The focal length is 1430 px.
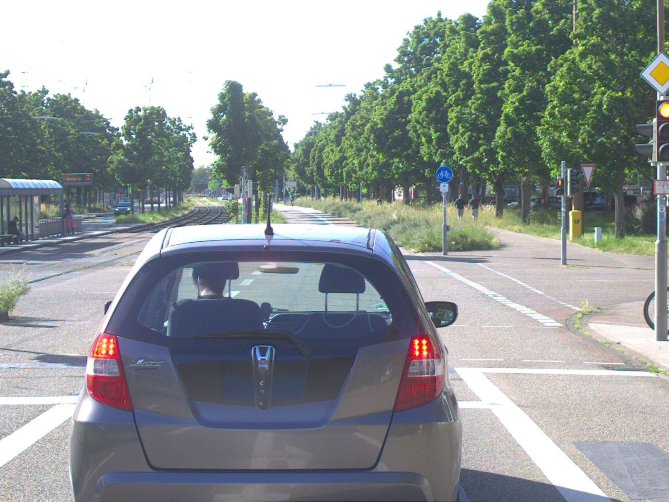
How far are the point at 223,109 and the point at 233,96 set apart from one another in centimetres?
69

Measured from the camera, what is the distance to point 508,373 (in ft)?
49.4

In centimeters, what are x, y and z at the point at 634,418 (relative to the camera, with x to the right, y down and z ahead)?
(246, 137, 1172)

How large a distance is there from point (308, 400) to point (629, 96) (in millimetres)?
47720

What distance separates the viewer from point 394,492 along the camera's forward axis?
570 centimetres

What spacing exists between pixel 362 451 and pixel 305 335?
2.49 meters

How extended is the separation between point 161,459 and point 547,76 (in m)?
62.7

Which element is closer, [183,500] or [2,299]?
[183,500]

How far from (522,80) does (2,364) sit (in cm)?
5379

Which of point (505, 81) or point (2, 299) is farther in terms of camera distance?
point (505, 81)

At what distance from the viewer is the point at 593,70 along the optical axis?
57.0 m

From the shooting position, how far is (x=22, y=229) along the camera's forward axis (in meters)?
66.0

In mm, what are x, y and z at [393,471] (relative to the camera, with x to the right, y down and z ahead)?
(237, 877, 5732)

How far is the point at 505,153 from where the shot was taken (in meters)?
76.7

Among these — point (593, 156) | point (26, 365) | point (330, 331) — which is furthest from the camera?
point (593, 156)

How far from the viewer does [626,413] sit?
12065mm

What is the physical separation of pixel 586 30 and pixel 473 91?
517 inches

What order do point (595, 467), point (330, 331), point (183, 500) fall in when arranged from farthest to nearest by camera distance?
point (595, 467) > point (330, 331) > point (183, 500)

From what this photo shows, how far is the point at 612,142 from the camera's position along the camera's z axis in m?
53.9

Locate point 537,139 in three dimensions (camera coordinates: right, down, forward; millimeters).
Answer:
(9311, -5085, 65581)

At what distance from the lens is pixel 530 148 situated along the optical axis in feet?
216

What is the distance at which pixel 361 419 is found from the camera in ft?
18.9

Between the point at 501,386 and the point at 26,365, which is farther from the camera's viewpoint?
the point at 26,365
